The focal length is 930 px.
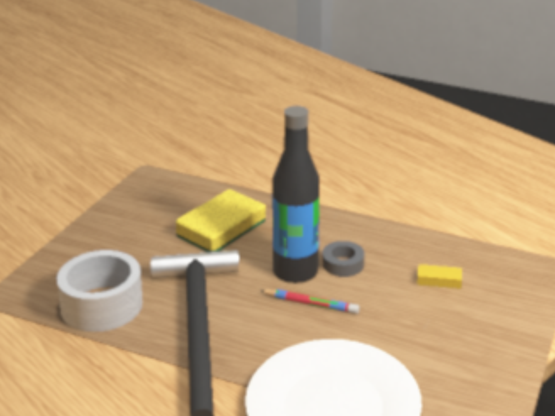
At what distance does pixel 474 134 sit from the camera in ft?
5.125

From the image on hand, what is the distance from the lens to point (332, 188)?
4.644 ft

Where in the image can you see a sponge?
(220, 222)

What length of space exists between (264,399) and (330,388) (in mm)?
75

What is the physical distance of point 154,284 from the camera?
121.5 centimetres

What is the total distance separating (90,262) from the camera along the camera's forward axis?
3.900 feet

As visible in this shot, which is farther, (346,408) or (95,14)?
(95,14)

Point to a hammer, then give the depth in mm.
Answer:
(197,322), 1111 mm

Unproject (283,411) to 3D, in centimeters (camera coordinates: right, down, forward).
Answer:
(0.7, 21.3, 101.8)

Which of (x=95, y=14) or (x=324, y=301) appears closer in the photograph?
(x=324, y=301)

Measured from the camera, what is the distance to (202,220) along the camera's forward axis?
1.288 meters

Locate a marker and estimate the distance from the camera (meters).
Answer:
[313, 301], 1.167 meters

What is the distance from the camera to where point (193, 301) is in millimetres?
1144

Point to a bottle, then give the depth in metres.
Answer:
[295, 203], 1.150 metres

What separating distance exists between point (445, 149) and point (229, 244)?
0.436 metres

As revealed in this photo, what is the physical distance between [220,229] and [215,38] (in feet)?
2.538

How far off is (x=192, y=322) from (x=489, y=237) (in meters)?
0.444

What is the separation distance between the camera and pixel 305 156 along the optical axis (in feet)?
3.723

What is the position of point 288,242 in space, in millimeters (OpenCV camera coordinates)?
(14, 43, 1181)

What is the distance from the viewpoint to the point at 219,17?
2.043m
